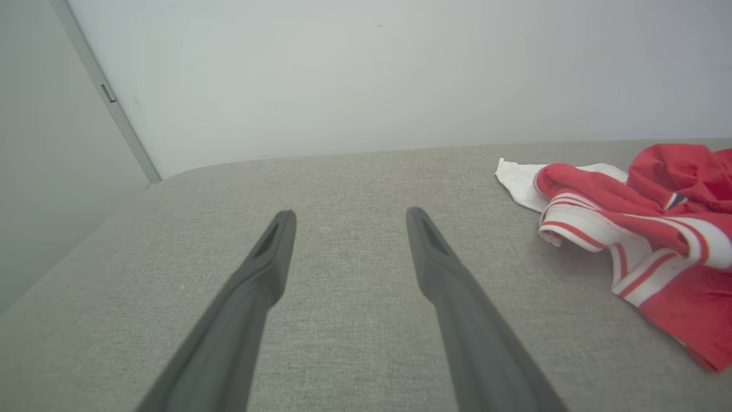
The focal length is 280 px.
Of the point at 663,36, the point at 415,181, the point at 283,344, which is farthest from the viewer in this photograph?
the point at 663,36

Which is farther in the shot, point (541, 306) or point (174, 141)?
point (174, 141)

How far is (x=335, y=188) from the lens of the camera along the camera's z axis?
0.331 meters

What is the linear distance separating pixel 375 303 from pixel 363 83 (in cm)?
44.8

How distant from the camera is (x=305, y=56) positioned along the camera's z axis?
514 mm

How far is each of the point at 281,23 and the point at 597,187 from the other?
0.521 metres

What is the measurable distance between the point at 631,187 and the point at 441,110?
1.290 ft

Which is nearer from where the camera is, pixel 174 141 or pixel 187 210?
pixel 187 210

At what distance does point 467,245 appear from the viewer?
0.764ft

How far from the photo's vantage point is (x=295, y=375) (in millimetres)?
164

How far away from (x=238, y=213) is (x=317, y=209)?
3.54 inches

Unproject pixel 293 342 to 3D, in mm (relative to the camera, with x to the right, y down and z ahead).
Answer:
(-46, 94, 180)

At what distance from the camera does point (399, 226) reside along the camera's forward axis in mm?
260

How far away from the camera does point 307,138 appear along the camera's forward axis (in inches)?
23.69

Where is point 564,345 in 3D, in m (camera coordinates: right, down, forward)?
(0.120, 0.088, 0.162)

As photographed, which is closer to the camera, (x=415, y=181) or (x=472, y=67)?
(x=415, y=181)

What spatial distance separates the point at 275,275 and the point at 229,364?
0.027m

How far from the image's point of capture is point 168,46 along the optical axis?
513 millimetres

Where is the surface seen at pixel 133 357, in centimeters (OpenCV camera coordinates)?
(-15.6, 10.9, 18.3)

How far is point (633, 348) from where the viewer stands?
15.5 centimetres

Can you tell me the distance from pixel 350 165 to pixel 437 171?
0.391 ft

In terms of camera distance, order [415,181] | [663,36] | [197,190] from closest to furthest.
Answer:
[415,181], [197,190], [663,36]

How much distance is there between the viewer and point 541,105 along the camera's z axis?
1.762ft
